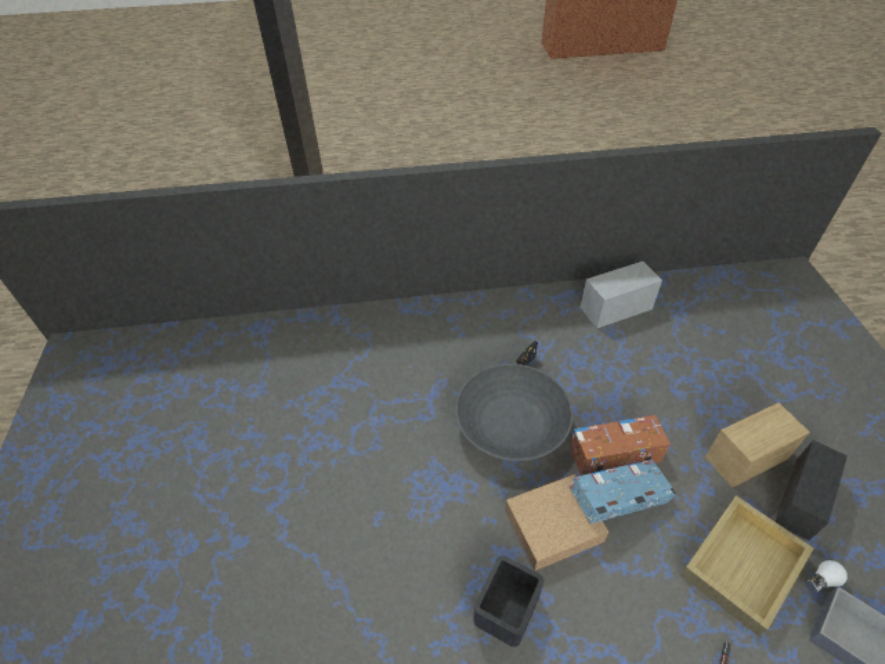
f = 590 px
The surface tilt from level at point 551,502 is 0°.
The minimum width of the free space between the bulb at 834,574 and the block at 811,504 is 3 cm.
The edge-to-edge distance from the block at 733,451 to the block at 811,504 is 1 cm.
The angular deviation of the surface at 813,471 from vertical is 90°.
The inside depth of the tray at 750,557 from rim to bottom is 2 cm.
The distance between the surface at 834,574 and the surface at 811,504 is 8 cm.
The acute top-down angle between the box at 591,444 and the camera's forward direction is 80°.
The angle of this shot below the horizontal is 48°.
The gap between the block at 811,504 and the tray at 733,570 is 2 cm.
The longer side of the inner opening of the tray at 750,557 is 11 cm.
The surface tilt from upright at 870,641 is 90°.
